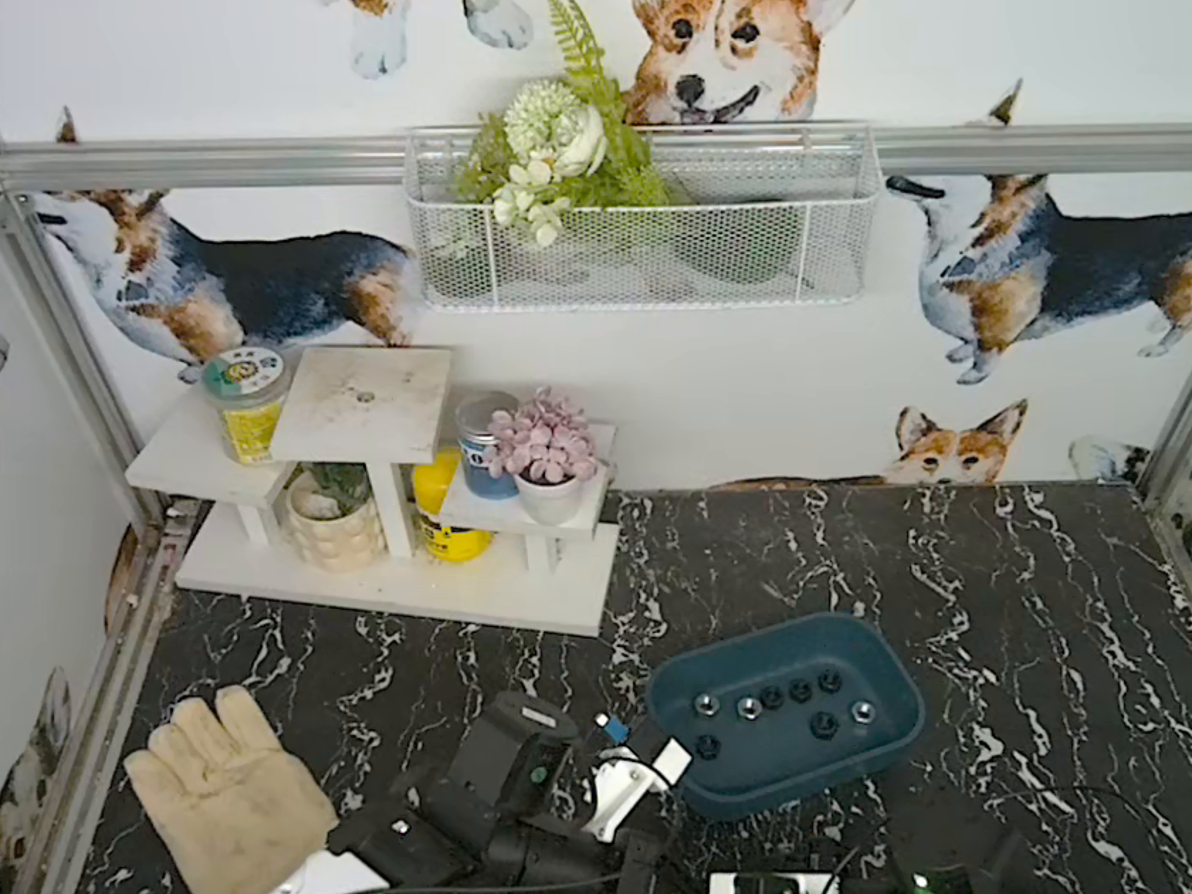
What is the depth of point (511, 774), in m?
0.633
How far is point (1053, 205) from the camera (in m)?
1.017
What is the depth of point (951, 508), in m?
1.233
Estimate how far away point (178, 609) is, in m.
1.145
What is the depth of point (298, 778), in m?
0.993
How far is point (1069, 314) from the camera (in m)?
1.110
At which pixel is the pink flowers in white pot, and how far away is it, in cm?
(545, 444), 91.5 cm
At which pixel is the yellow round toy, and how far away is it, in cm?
(433, 480), 106.5 cm
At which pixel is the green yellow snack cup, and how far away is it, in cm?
(249, 383), 99.5 cm
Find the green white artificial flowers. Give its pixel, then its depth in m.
(566, 139), 0.787 m
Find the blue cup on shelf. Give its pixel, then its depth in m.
(474, 410), 0.985 m
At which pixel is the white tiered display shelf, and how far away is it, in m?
(363, 505), 1.108 m
